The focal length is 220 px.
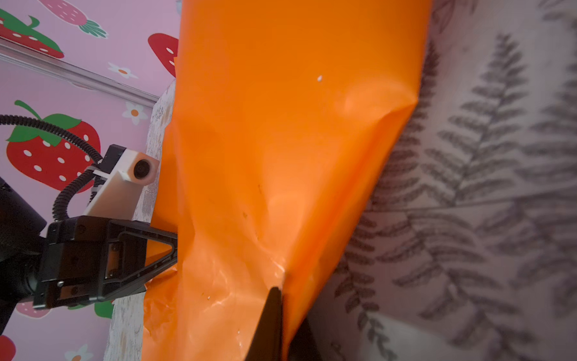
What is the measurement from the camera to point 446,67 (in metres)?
0.067

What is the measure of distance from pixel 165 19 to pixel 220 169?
35.4 centimetres

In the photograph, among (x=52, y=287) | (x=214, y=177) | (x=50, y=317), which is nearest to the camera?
(x=214, y=177)

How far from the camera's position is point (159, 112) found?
0.506 meters

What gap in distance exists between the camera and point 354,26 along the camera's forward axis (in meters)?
0.066

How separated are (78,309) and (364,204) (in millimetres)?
823

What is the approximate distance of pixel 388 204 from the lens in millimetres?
76

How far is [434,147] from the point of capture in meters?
0.068

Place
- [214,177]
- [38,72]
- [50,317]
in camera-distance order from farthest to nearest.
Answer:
[50,317]
[38,72]
[214,177]

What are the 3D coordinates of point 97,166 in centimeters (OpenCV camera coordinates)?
(-18.0, -1.3, 20.0)

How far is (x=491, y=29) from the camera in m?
0.061

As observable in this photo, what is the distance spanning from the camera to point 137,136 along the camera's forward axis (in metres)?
0.634

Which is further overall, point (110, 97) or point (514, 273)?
point (110, 97)

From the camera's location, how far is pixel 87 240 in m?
0.163

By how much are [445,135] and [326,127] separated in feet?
0.115

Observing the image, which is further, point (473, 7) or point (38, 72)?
point (38, 72)

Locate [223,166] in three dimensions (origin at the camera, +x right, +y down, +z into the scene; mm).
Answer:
(-32, -7, 108)

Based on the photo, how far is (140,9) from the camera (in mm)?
318

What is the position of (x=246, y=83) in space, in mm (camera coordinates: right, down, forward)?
(-18, -39, 93)

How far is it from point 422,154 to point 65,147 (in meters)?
0.773

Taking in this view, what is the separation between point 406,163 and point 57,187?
77.2 cm

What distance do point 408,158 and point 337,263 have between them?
0.044 m

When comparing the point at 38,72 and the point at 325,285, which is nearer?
the point at 325,285
